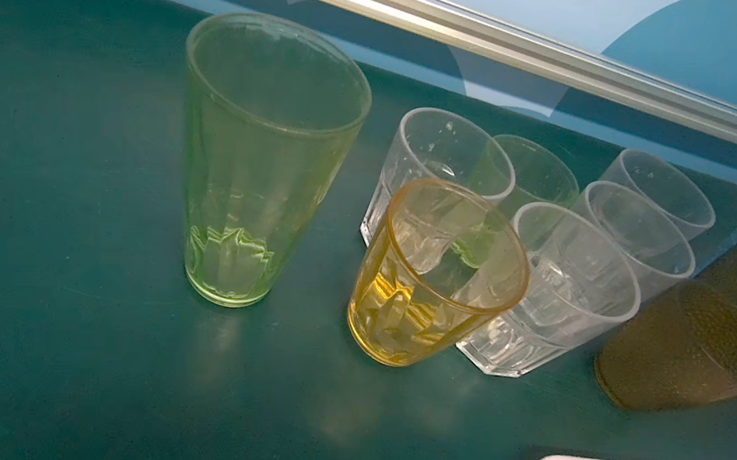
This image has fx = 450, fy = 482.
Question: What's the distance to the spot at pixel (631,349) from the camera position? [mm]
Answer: It's about 343 mm away.

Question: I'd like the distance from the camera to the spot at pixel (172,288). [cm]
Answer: 25.6 cm from the camera.

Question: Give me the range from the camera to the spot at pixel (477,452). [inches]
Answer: Roughly 11.0 in.

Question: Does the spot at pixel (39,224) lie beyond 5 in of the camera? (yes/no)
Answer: yes

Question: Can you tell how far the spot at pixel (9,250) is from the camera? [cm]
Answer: Its depth is about 22.7 cm.

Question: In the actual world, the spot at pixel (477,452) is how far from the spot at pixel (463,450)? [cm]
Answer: They're about 0.9 cm apart.

